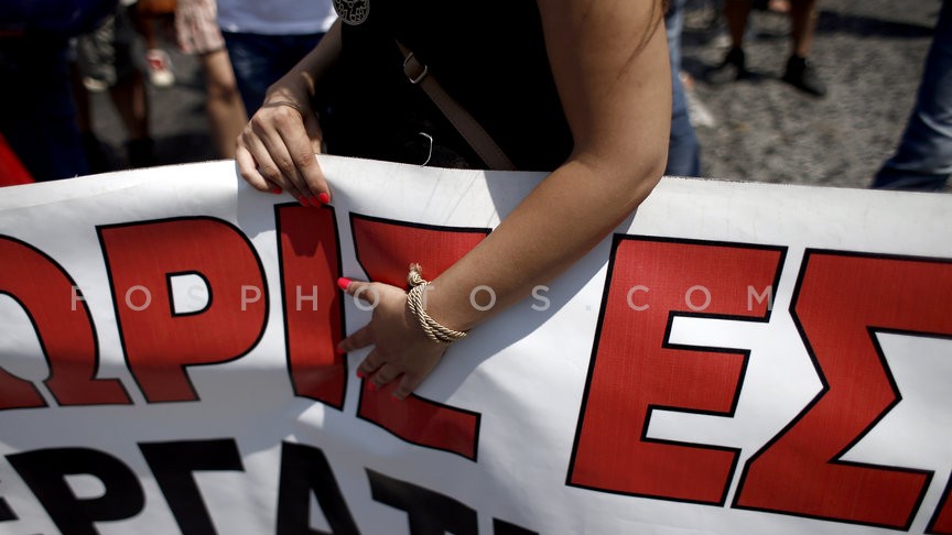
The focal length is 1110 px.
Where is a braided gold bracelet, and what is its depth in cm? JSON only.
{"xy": [421, 313], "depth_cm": 85.1}
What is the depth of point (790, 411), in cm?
83.3
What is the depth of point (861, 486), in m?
0.830
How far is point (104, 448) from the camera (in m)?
1.048
